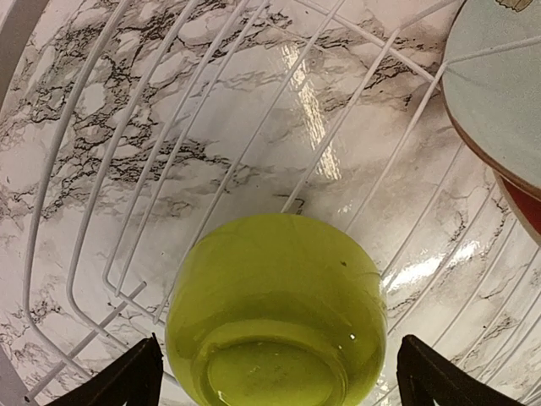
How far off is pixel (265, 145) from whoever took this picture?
15.2 cm
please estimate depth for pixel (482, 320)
15.7 cm
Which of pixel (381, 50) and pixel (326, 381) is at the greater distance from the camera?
pixel (381, 50)
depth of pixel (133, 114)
15.4 cm
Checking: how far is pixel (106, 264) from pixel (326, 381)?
16.2 cm
